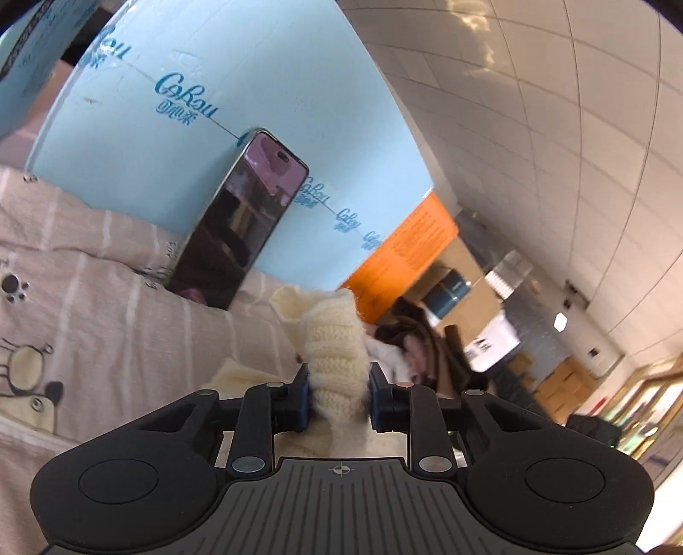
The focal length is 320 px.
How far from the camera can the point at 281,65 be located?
0.641 feet

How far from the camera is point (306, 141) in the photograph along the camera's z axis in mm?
268

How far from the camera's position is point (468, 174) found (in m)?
4.501

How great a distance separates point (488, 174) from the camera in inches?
154.27

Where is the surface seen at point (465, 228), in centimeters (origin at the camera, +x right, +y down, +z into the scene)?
(251.5, -136.4, 618.3)

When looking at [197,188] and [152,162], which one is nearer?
[152,162]

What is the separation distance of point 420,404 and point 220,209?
0.701 feet

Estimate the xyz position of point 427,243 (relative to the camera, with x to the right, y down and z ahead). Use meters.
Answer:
(0.171, -0.103, 0.628)

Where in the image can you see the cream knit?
(335, 341)

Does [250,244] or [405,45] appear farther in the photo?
[405,45]

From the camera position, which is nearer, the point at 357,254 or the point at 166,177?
the point at 166,177

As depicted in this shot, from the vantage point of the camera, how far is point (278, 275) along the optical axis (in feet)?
1.269

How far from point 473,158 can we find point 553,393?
10.850ft

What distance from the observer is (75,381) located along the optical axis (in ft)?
0.373

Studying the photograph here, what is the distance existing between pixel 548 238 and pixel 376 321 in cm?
422.4

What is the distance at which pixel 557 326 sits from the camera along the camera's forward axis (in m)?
5.510

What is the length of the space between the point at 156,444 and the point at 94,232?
0.605 feet

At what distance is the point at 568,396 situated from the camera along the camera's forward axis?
303.6 cm
